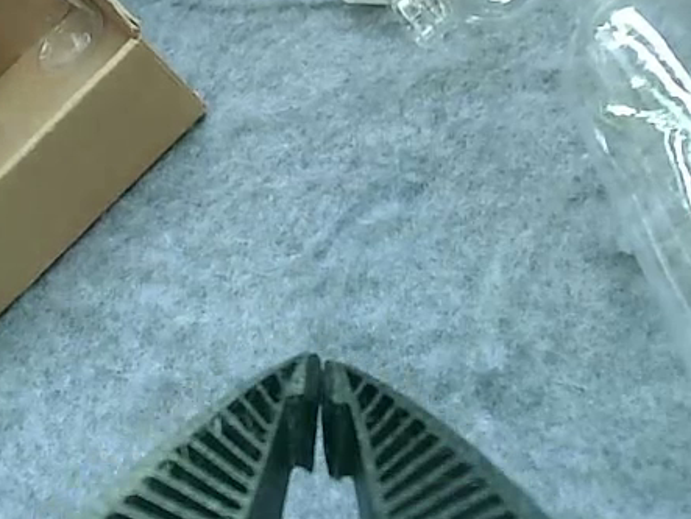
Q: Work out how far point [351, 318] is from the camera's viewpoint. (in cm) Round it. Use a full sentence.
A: Point [351, 318] has a depth from the camera of 20 cm.
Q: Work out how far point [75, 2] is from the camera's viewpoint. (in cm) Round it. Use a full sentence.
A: Point [75, 2] has a depth from the camera of 34 cm.
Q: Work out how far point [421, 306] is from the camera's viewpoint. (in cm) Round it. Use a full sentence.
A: Point [421, 306] has a depth from the camera of 19 cm.
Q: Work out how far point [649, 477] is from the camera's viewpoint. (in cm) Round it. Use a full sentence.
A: Point [649, 477] has a depth from the camera of 15 cm.
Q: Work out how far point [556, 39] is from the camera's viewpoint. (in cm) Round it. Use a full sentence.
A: Point [556, 39] has a depth from the camera of 21 cm.
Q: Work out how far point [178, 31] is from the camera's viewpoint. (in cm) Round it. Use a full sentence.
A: Point [178, 31] has a depth from the camera of 31 cm.
